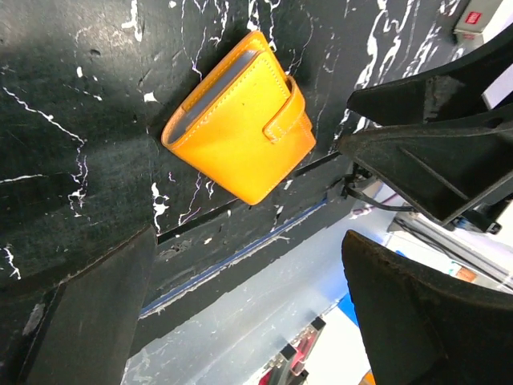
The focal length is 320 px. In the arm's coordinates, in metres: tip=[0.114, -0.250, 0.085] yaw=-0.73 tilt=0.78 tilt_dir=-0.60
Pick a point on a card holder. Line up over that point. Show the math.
Card holder: at (241, 128)
Spot straight below the gripper: (164, 166)
Gap right in the image ≈ 0.041 m
Gap up in the image ≈ 0.018 m
Image right, in the arm's axes = (cos(yaw), sin(yaw)) = (cos(-0.73), sin(-0.73)) = (0.745, -0.667)
Image up, in the arm's axes = (-sin(yaw), cos(yaw)) = (0.667, 0.745)
Move = gap right × image right + gap up × image up = 0.041 × (0.745, -0.667) + 0.018 × (0.667, 0.745) = (0.043, -0.014) m
New position = tip + move = (0.114, -0.250) + (0.043, -0.014) = (0.157, -0.264) m
Length of the move = √(0.043² + (-0.014)²) = 0.045 m
Already lined up (within 0.02 m)? 0.045 ≥ 0.02, so no
